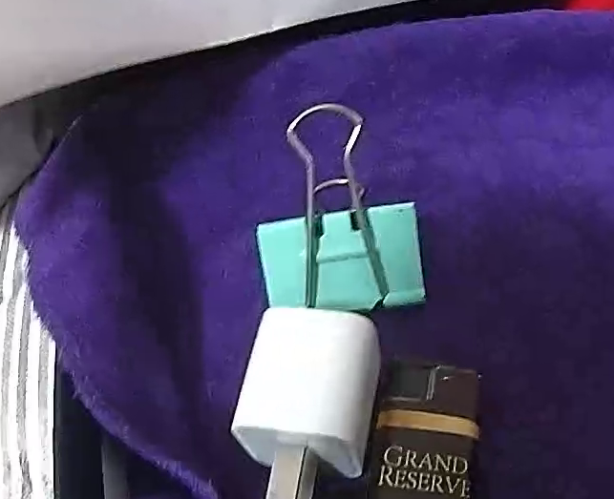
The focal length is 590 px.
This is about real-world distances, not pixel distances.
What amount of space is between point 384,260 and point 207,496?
73mm

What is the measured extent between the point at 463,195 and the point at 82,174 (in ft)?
0.378

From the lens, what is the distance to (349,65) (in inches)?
7.44

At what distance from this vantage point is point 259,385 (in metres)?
0.116

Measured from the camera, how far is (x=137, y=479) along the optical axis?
11.5 cm

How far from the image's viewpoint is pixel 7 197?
22.7 cm

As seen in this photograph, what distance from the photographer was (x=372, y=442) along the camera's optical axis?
121 mm

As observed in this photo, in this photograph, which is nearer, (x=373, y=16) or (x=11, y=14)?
(x=11, y=14)

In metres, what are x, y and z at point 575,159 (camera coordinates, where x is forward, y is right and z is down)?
(0.181, 0.087, -0.033)

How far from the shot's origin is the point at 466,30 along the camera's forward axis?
18.9 cm

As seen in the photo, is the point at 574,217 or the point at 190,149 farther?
the point at 190,149

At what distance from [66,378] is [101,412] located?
0.013 meters

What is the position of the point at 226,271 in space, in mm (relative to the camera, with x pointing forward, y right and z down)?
(169, -23, 6)

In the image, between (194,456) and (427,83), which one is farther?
(427,83)

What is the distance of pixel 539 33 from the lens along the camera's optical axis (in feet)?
0.622

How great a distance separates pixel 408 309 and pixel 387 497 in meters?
0.054

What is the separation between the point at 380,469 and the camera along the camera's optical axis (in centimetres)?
11.6
